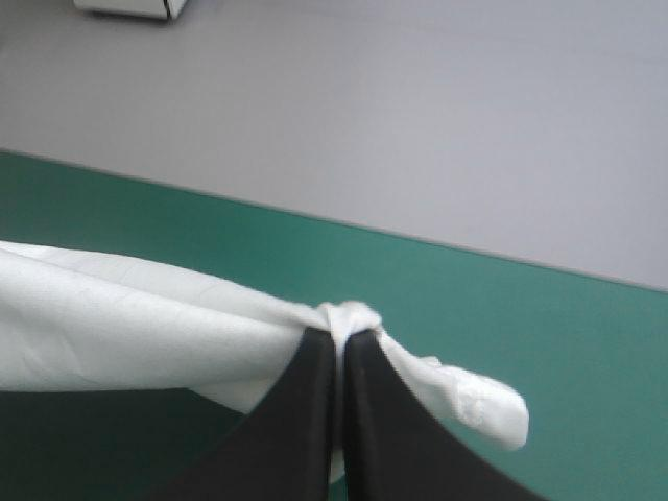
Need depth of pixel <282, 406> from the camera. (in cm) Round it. Roughly 8 centimeters
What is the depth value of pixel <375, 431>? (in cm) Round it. Roughly 8 centimeters
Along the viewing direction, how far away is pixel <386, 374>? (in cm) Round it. Roughly 9 centimeters
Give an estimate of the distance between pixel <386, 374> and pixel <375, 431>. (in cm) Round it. Roughly 2 centimeters
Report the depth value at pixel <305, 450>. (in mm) Roughly 71 millimeters
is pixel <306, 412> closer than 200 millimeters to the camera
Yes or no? Yes
